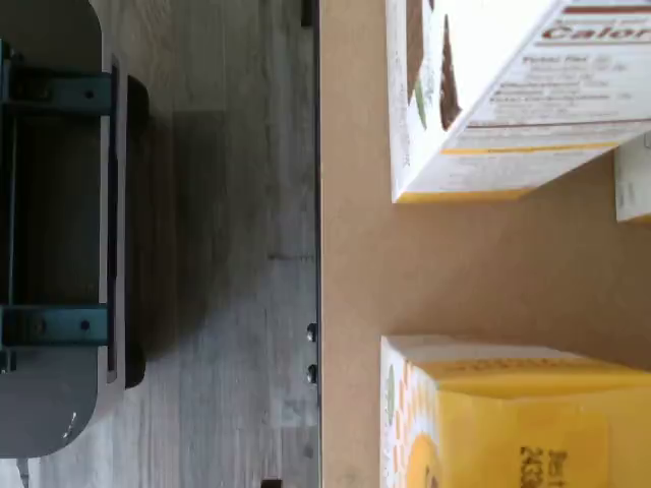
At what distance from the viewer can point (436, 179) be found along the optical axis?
0.201 m

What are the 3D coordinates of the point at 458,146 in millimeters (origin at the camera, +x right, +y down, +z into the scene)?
(32, -28, 158)

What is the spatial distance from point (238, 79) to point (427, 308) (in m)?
0.836

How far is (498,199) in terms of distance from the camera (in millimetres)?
254

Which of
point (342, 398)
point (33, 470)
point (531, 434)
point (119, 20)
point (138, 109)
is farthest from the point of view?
point (119, 20)

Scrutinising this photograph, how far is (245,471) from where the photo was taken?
94.8 centimetres

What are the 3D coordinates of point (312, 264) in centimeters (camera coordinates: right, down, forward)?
(-3.5, 1.5, 98.2)

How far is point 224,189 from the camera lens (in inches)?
38.94

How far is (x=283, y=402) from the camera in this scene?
960 mm

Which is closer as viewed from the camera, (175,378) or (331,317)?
(331,317)

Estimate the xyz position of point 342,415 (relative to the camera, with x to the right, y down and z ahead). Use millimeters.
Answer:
(3, 65, 250)

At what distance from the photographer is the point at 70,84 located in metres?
0.631

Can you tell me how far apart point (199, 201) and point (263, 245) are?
125 mm

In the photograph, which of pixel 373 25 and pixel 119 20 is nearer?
pixel 373 25

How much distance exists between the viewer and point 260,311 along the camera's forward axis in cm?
97.3

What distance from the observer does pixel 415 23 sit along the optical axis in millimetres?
169

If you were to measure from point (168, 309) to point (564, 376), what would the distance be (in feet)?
2.955

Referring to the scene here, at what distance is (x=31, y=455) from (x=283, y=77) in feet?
2.183

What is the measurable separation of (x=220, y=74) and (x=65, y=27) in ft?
1.188

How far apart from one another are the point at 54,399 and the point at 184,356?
1.112ft

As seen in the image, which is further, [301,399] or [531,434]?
[301,399]

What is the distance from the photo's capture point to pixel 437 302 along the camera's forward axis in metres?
0.255

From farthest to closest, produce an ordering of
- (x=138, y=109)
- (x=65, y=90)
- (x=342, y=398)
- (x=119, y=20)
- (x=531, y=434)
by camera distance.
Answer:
(x=119, y=20) → (x=138, y=109) → (x=65, y=90) → (x=342, y=398) → (x=531, y=434)
